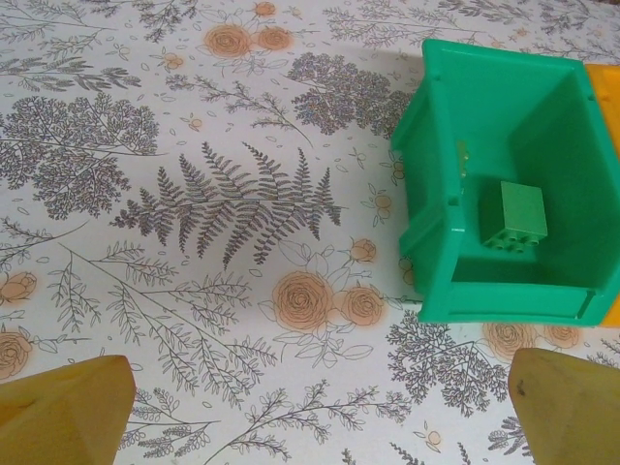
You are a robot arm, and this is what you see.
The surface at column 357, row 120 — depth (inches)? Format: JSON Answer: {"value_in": 12.5}
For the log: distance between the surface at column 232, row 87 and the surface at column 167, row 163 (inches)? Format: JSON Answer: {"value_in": 3.5}
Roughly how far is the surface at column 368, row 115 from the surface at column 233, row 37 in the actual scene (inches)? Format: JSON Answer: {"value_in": 5.5}
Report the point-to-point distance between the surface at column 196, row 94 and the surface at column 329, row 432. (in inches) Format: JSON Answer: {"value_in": 10.5}
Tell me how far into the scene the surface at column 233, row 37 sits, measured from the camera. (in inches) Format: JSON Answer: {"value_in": 13.2}
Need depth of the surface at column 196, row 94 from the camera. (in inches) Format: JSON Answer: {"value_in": 12.0}
